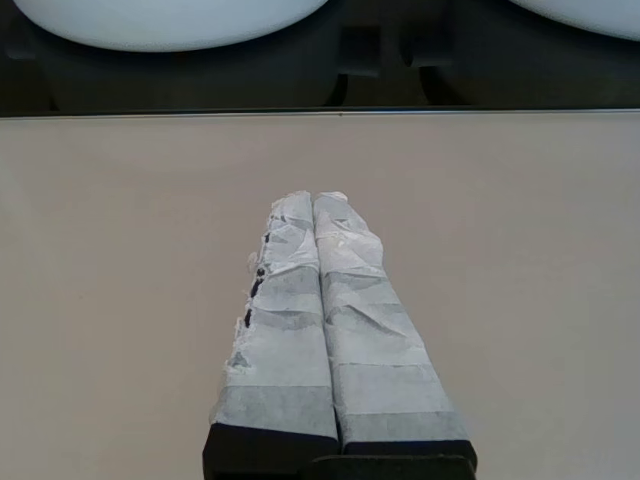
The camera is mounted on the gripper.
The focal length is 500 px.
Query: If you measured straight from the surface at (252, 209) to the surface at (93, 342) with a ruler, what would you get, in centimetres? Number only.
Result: 11.6
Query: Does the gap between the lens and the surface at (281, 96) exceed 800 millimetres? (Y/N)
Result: N.
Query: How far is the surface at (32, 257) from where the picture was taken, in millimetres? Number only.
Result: 266
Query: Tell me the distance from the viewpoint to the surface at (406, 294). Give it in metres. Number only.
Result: 0.264
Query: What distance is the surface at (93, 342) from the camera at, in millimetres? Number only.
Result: 237
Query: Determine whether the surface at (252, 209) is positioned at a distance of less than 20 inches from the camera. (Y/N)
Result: Y.
